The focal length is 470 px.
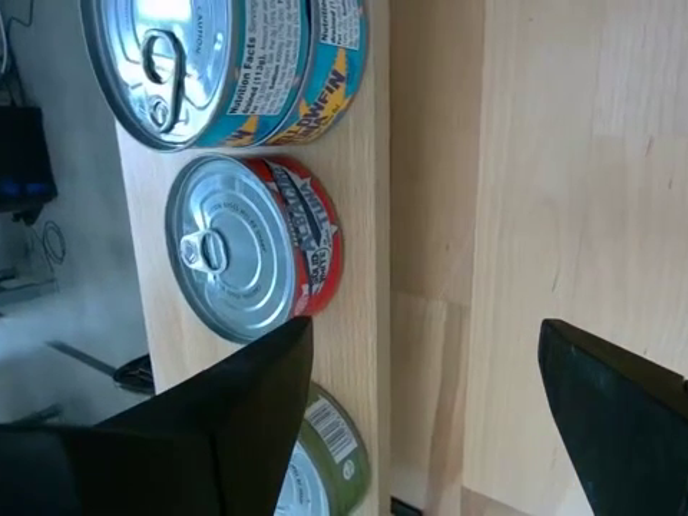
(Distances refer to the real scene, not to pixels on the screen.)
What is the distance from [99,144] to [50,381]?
177.7cm

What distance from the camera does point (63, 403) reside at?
9.857ft

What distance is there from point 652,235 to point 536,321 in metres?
0.060

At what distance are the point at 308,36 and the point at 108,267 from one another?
7.819ft

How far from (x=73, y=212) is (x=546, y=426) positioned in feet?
8.490

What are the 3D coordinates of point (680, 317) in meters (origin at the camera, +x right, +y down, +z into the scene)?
(0.130, 0.023, 0.167)

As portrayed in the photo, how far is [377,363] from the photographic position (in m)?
0.211

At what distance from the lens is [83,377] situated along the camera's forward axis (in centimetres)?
272.1

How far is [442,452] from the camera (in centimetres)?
25.3

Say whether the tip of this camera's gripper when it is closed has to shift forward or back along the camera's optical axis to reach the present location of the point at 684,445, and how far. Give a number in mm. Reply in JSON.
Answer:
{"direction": "back", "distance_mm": 51}

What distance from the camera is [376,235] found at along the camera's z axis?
19.5 cm

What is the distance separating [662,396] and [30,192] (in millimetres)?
2825

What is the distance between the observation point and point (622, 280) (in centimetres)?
17.7

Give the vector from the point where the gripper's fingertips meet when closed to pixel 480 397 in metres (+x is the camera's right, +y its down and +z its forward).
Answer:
(0.050, 0.051, 0.122)

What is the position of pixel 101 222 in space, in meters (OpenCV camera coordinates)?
(-1.109, -0.161, 2.227)

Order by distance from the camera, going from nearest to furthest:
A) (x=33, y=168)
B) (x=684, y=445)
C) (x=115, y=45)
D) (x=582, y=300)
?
(x=684, y=445), (x=115, y=45), (x=582, y=300), (x=33, y=168)

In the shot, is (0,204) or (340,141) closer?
(340,141)

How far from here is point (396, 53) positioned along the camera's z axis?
0.712ft

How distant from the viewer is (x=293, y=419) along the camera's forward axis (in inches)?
3.60

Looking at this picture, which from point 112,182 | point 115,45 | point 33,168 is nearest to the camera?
point 115,45

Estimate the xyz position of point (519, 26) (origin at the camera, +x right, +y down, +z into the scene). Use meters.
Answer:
(0.071, -0.094, 0.182)

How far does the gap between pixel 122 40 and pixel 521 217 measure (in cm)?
16.5

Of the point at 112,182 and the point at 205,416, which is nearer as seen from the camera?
the point at 205,416

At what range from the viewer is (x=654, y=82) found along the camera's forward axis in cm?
15.7

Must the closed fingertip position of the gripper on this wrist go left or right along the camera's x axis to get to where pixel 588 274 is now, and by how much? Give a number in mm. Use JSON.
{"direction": "right", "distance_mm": 82}

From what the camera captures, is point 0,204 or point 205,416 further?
point 0,204

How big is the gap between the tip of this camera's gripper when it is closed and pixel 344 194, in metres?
0.104
